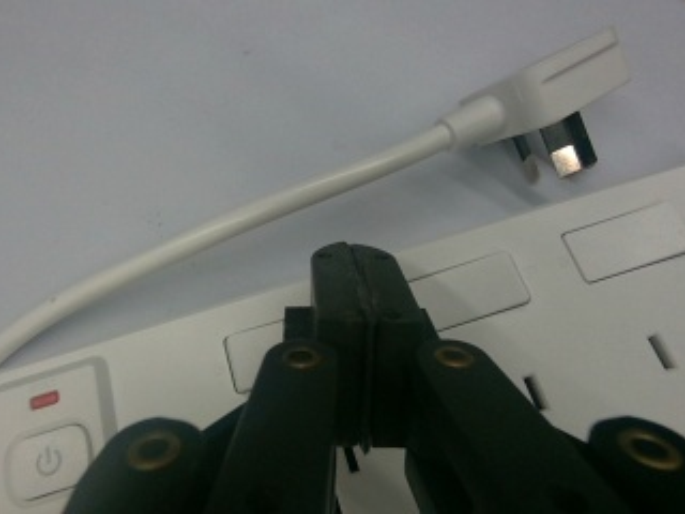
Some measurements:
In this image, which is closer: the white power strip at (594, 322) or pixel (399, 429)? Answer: Pixel (399, 429), it seems.
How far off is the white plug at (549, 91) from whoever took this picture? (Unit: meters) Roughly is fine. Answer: Around 0.13 m.
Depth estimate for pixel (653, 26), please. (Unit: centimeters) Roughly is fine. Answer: It's 18 cm away.
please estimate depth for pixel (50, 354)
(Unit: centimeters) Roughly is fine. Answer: Pixel (50, 354) sits about 13 cm away.
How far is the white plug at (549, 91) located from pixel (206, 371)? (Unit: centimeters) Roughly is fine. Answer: I'd say 11 cm.
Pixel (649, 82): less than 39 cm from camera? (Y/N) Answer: Y
